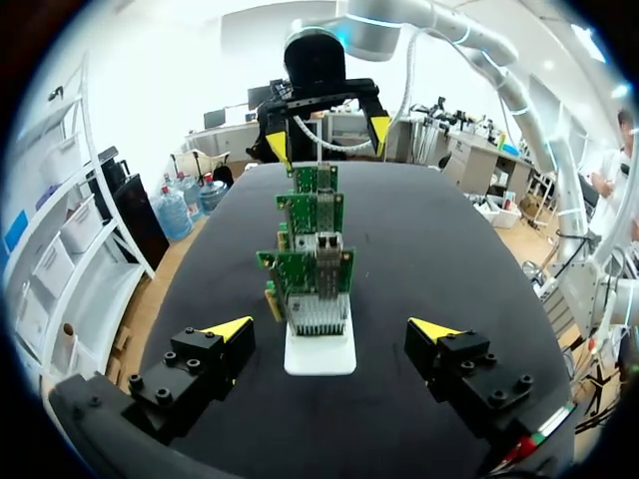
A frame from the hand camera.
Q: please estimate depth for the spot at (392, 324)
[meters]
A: Approximately 0.248 m.
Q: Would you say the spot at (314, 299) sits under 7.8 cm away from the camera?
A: No.
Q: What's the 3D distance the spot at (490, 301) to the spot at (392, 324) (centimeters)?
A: Approximately 18.3 cm.
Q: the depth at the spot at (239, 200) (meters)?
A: Approximately 0.492 m.
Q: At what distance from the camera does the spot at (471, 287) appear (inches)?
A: Approximately 11.2 in.
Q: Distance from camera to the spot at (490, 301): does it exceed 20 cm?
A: Yes.
